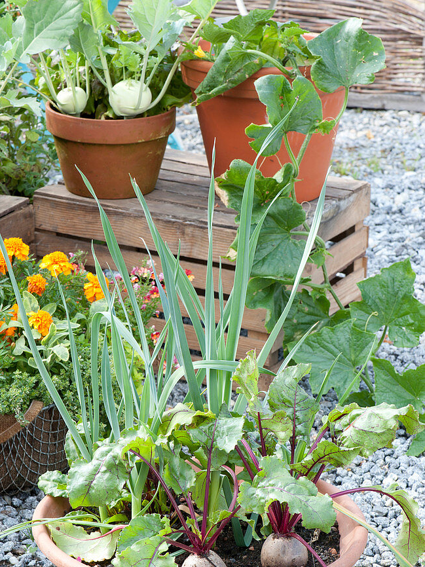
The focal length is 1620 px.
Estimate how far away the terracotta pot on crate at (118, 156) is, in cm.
292.4
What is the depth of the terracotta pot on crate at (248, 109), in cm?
283.3
